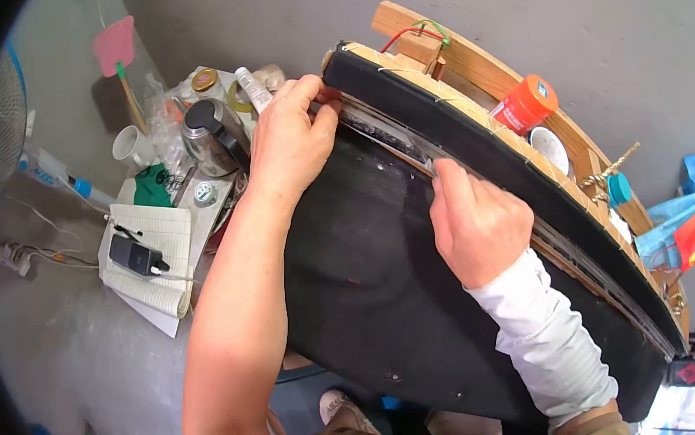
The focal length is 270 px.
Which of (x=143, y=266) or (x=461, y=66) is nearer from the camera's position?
(x=461, y=66)

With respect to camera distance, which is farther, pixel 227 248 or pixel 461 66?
pixel 461 66

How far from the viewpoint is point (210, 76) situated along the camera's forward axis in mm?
400

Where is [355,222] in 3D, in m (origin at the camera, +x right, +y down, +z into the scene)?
(0.008, 0.005, 0.250)

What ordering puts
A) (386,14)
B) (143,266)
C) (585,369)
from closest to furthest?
1. (585,369)
2. (386,14)
3. (143,266)

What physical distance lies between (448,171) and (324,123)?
11.6 centimetres

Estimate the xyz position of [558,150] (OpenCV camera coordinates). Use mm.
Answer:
(277, -90, 262)

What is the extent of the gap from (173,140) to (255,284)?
0.46 meters

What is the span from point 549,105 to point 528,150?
0.246 ft

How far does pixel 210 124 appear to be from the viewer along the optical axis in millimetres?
373

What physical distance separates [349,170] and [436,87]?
0.12 meters

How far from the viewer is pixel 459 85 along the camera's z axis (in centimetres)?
31.9

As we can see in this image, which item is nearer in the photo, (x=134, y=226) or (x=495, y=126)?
(x=495, y=126)

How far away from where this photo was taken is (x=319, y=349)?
8.72 inches

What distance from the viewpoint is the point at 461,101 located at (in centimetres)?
19.7

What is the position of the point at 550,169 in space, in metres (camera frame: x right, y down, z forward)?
(0.185, -0.045, 0.189)

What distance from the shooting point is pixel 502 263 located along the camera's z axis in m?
0.18

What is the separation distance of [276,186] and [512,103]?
0.25 metres

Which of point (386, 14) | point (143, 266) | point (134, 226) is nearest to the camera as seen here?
point (386, 14)

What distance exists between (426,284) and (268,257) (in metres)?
0.15

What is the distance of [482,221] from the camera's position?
17.4 cm

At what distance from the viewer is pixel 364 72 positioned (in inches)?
7.78

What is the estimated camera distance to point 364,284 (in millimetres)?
236
